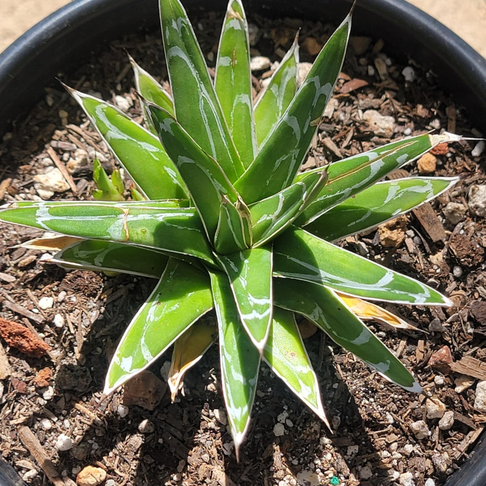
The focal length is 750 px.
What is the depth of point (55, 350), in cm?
37.6
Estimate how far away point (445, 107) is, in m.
0.42
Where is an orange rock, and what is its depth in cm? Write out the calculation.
Pixel: (144, 390)
Edges: (123, 397), (166, 384)
Span in pixels = √((166 - 123)² + (397 - 384)²) = 45 px
True span ≈ 2.2 cm
Depth = focal length × true span / span in pixels = 750 × 2.2 / 45 = 36.7 cm
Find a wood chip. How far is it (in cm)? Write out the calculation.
Pixel: (62, 169)
Edges: (48, 147), (77, 193)
Span in pixels = √((77 - 48)² + (193 - 147)²) = 54 px
True span ≈ 3.0 cm
Depth = focal length × true span / span in pixels = 750 × 3.0 / 54 = 41.7 cm
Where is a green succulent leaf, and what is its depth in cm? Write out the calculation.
Pixel: (296, 125)
Edges: (251, 202), (350, 14)
Span in pixels = √((350 - 251)² + (202 - 14)²) = 212 px
True span ≈ 8.7 cm
Depth = focal length × true span / span in pixels = 750 × 8.7 / 212 = 30.8 cm
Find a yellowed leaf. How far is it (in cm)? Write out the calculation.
Pixel: (375, 312)
Edges: (337, 293), (421, 330)
Span in pixels = √((421 - 337)² + (330 - 293)²) = 92 px
True span ≈ 4.2 cm
Depth = focal length × true span / span in pixels = 750 × 4.2 / 92 = 34.2 cm
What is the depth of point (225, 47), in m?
0.34
